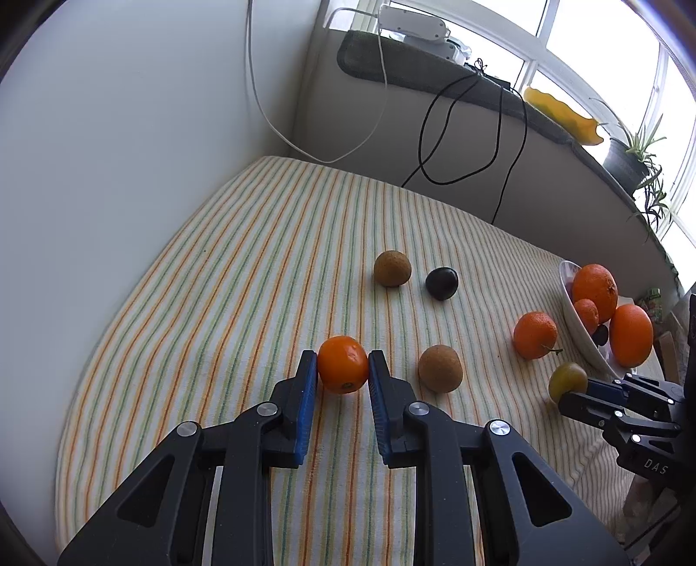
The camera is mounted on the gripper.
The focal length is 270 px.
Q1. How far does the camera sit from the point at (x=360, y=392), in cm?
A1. 12.9

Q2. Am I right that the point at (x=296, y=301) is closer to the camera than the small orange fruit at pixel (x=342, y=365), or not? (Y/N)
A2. N

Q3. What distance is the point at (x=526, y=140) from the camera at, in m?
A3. 0.321

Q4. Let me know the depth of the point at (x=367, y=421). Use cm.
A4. 12.0

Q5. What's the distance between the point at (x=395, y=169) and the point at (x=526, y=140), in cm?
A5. 24.6

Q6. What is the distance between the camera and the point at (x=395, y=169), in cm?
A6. 40.4

